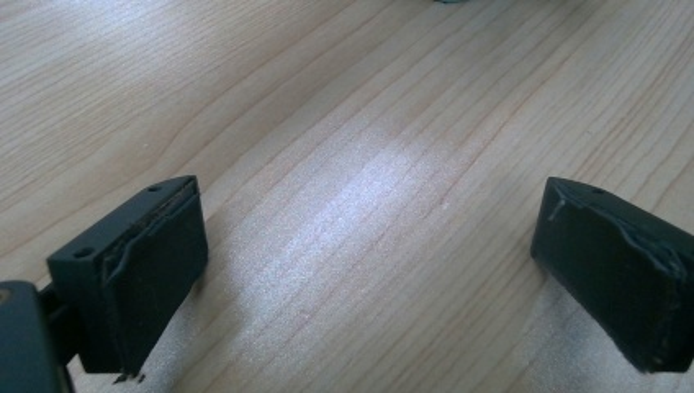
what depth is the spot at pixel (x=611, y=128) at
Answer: 4.7 inches
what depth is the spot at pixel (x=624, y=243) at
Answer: 2.5 inches
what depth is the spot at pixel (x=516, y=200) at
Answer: 4.2 inches
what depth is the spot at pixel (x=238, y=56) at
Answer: 5.0 inches
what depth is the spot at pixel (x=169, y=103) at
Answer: 4.6 inches
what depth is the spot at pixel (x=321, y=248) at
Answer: 4.0 inches
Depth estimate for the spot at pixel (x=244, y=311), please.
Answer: 3.7 inches
